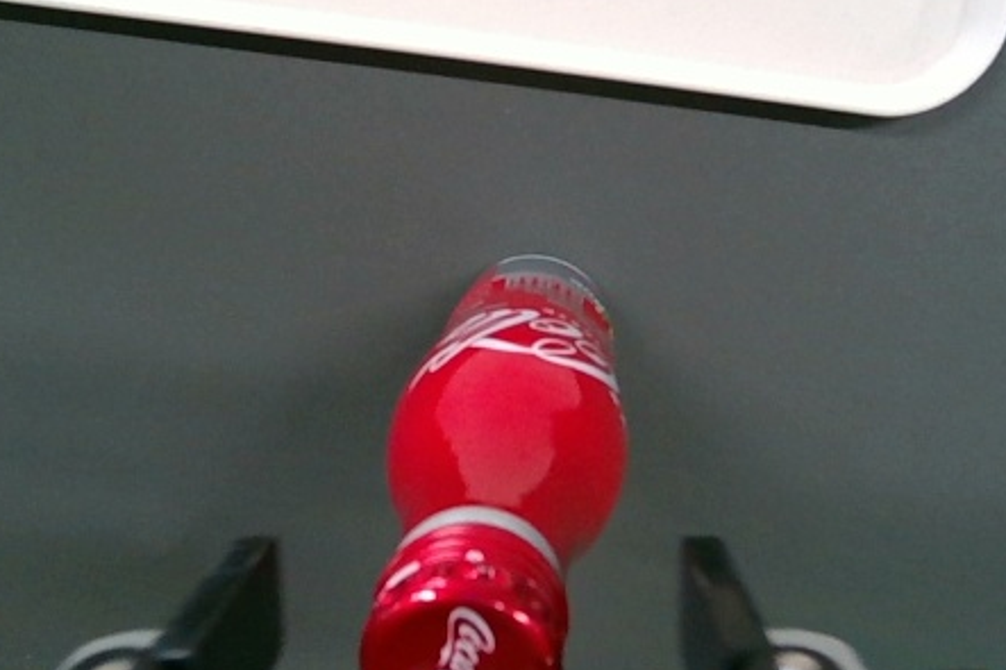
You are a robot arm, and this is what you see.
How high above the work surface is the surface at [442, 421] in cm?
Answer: 12.9 centimeters.
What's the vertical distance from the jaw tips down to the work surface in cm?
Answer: 14.4 centimeters.
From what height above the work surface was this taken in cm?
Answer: 28.8 centimeters.
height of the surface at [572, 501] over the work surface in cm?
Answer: 13.6 centimeters.
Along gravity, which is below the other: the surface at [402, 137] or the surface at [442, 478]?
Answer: The surface at [402, 137].
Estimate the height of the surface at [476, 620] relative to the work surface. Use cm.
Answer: 18.2 centimeters.
